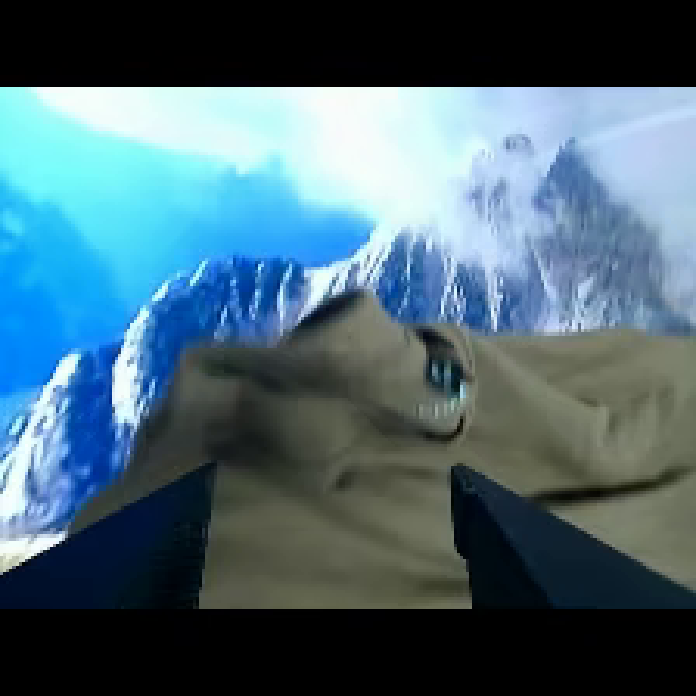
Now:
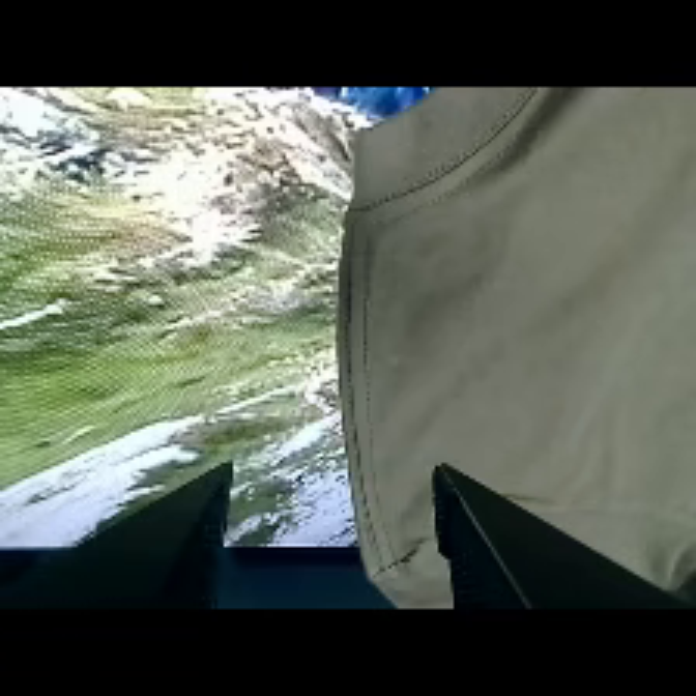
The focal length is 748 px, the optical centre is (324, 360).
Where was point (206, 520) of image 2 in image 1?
on the gripper
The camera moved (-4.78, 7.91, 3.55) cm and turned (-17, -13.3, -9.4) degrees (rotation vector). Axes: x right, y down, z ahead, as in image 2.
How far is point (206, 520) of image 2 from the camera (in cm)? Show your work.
Match in image 1: it moves with the camera, so can't triangulate
Estimated depth ≈ 13.8 cm
